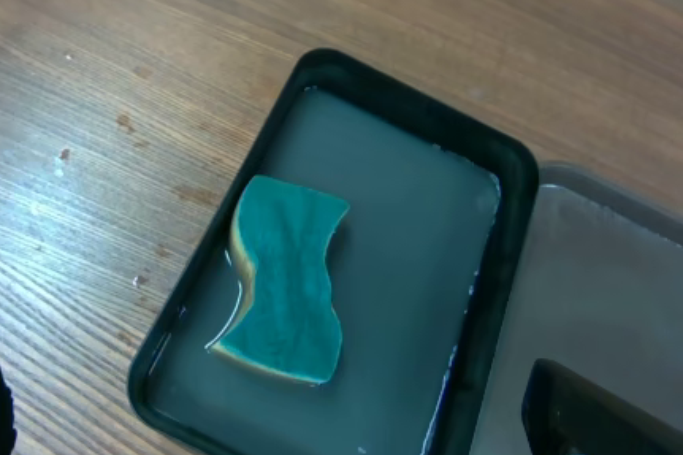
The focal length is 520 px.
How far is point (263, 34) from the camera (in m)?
0.411
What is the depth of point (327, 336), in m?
0.298
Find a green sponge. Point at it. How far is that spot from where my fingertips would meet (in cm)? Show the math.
Where the fingertips would meet: at (263, 389), depth ≈ 9.5 cm
Green sponge: at (284, 281), depth ≈ 30.4 cm
Forward = object depth - fingertip depth = 30.4 - 9.5 = 20.9 cm
Right of the fingertips ≈ 1.0 cm
Down from the fingertips ≈ 1.0 cm
Straight-line distance = √(forward² + right² + down²) = √(20.9² + 1.0² + 1.0²) = 20.9 cm
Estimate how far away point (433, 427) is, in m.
0.316
